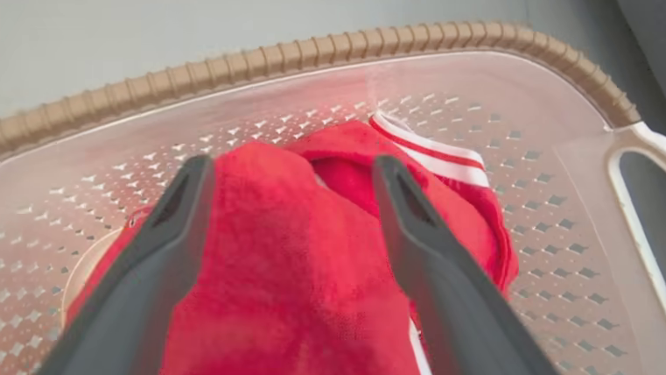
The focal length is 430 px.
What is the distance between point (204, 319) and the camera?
136 mm

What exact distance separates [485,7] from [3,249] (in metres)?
0.38

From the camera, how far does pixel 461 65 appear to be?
18.5 centimetres

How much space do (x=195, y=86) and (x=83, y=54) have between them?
0.20m

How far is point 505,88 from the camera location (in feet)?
0.64

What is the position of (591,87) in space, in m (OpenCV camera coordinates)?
(0.108, -0.042, 0.179)

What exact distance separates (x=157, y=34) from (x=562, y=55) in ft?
0.86

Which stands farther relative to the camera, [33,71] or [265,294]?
[33,71]

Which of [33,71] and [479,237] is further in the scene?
[33,71]

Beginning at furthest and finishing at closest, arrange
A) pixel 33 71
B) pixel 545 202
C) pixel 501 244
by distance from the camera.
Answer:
1. pixel 33 71
2. pixel 545 202
3. pixel 501 244

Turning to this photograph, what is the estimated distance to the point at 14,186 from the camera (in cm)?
13.7

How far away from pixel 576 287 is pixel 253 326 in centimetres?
17.6

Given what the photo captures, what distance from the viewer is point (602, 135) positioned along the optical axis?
0.609 ft

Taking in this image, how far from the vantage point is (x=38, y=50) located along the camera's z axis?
27.6cm

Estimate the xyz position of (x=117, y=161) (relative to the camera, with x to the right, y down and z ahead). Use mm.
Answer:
(-82, -10, 159)

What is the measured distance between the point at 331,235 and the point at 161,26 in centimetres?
24.9

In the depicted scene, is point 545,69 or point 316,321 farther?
point 545,69

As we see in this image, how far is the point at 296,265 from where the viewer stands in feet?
0.42

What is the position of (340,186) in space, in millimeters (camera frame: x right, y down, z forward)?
(4, -1, 184)

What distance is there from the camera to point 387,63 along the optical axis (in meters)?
0.17

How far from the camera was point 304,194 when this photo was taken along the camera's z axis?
135mm

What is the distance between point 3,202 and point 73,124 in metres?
0.04

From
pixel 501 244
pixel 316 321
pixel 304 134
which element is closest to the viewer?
pixel 316 321
